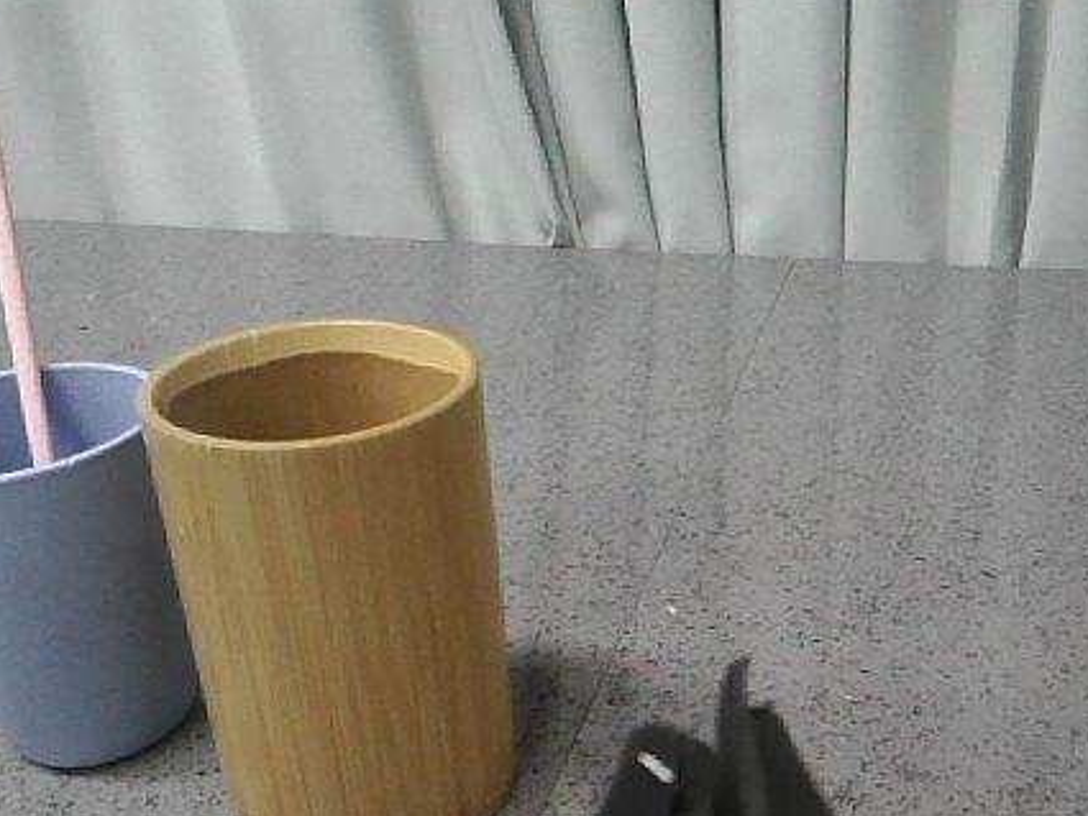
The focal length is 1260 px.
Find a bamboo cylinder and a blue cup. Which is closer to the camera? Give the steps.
Bamboo cylinder: at (316, 448), depth ≈ 28.1 cm
Blue cup: at (37, 564), depth ≈ 33.8 cm
Depths: 28.1 < 33.8
Closer: bamboo cylinder
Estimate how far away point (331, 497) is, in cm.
28.7
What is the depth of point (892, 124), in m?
0.75
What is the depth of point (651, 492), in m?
0.53
